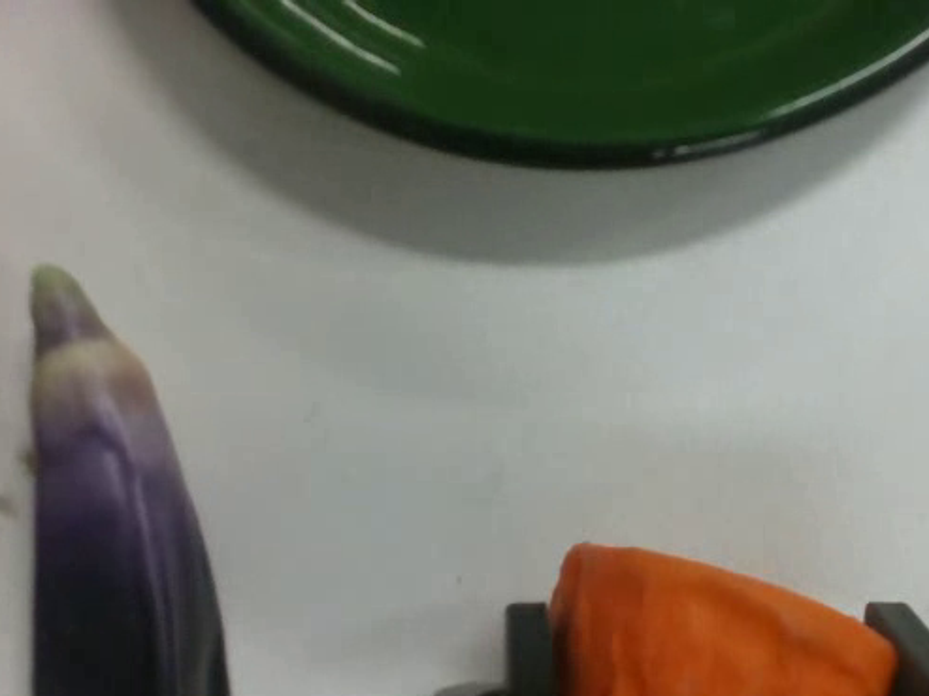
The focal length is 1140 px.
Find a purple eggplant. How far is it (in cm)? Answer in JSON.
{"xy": [115, 604], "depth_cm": 21.9}
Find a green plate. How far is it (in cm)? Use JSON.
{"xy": [598, 78], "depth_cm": 26.0}
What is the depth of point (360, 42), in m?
0.251
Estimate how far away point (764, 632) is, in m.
0.158
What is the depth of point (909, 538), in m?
0.250
